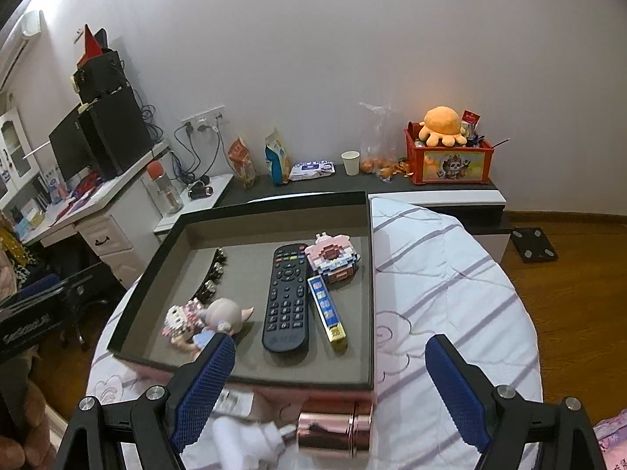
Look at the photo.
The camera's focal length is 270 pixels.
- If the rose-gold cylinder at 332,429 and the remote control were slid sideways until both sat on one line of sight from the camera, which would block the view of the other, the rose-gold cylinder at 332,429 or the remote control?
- the rose-gold cylinder
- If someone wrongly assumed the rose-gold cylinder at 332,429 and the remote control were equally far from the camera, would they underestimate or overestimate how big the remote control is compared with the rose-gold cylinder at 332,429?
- underestimate
